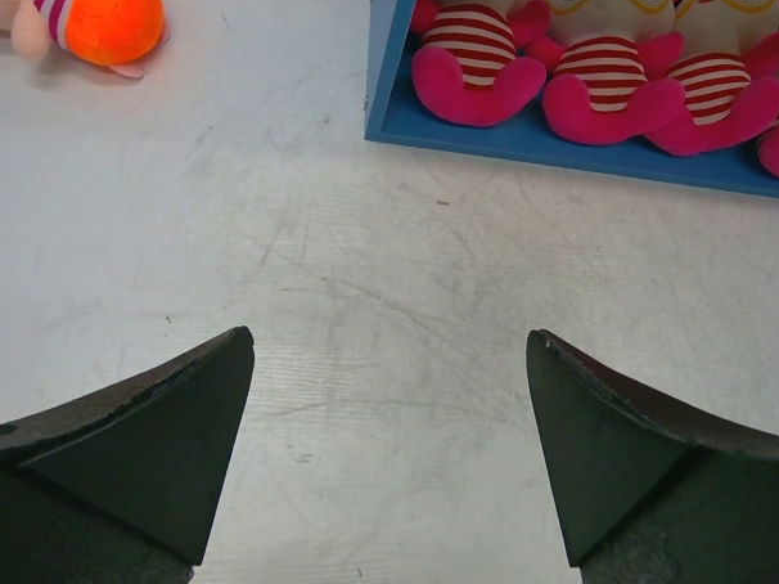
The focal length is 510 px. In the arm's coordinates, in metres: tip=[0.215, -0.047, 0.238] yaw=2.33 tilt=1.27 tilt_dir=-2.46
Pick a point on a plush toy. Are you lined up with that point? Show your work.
Plush toy: pixel (476, 14)
Where the gripper would land, going straight down: (332, 419)
Error right in the picture ≈ 0.087 m
Error up in the picture ≈ 0.309 m
Picture right, in the arm's axes = (cos(yaw), sin(yaw)) = (cos(2.33), sin(2.33)) = (-0.688, 0.725)
Picture up, in the arm's axes = (-sin(yaw), cos(yaw)) = (-0.725, -0.688)
Move = error right × picture right + error up × picture up = 0.087 × (-0.688, 0.725) + 0.309 × (-0.725, -0.688) = (-0.284, -0.150) m
Target = tip + move = (0.215, -0.047) + (-0.284, -0.150) = (-0.069, -0.197) m
Distance to move = √((-0.284)² + (-0.150)²) = 0.321 m
Lined up (within 0.02 m)? 0.321 ≥ 0.02, so no
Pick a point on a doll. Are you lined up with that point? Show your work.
Doll: pixel (609, 40)
Where the gripper would land, going straight down: (332, 419)
Error right in the picture ≈ 0.207 m
Error up in the picture ≈ 0.310 m
Picture right, in the arm's axes = (cos(yaw), sin(yaw)) = (cos(2.33), sin(2.33)) = (-0.688, 0.725)
Picture up, in the arm's axes = (-sin(yaw), cos(yaw)) = (-0.725, -0.688)
Move = error right × picture right + error up × picture up = 0.207 × (-0.688, 0.725) + 0.310 × (-0.725, -0.688) = (-0.367, -0.063) m
Target = tip + move = (0.215, -0.047) + (-0.367, -0.063) = (-0.152, -0.110) m
Distance to move = √((-0.367)² + (-0.063)²) = 0.372 m
Lined up (within 0.02 m)? 0.372 ≥ 0.02, so no
